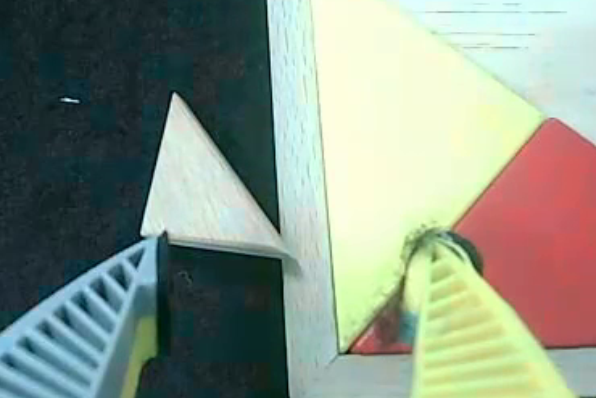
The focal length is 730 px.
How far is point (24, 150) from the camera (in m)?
0.17
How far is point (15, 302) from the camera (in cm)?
16.2
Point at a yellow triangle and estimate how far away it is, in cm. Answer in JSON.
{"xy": [421, 128], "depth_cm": 16.2}
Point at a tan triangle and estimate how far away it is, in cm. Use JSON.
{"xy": [198, 200], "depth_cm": 15.7}
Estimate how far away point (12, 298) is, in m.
0.16
